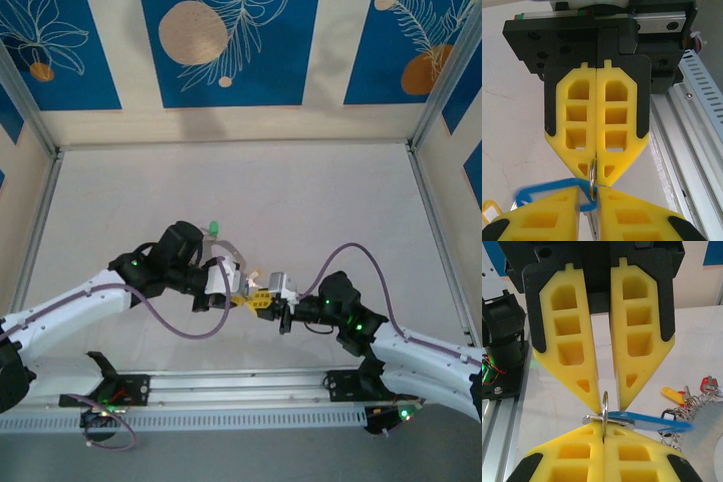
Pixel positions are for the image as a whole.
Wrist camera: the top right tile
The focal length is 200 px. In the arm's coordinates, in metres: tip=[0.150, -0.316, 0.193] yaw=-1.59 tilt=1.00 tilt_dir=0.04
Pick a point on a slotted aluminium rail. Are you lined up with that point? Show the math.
Slotted aluminium rail: at (707, 128)
Where the gripper would land, going straight down: (604, 226)
Gap right in the picture ≈ 0.161 m
Gap up in the picture ≈ 0.127 m
Picture right, in the arm's axes = (cos(yaw), sin(yaw)) = (cos(-1.59), sin(-1.59)) = (-0.019, -1.000)
Picture up, in the arm's axes = (-sin(yaw), cos(yaw)) = (1.000, -0.019)
Move = gap right * picture right + gap up * picture up = 0.161 * (-0.019, -1.000) + 0.127 * (1.000, -0.019) = (0.124, -0.163) m
Target = tip + move = (0.150, -0.316) + (0.124, -0.163) = (0.274, -0.479) m
Distance to move = sqrt(0.124^2 + (-0.163)^2) = 0.205 m
Lined up (within 0.02 m)? 0.205 >= 0.02, so no
